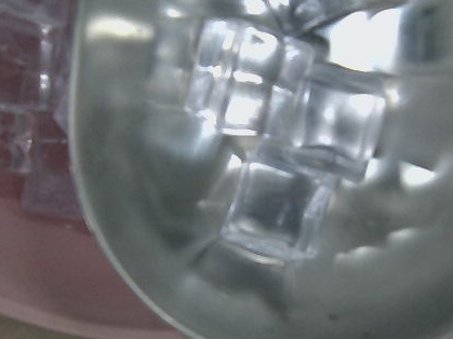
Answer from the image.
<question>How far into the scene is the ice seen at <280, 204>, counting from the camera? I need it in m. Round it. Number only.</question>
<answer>0.12</answer>
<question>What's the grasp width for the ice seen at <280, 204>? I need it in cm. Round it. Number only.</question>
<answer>2</answer>
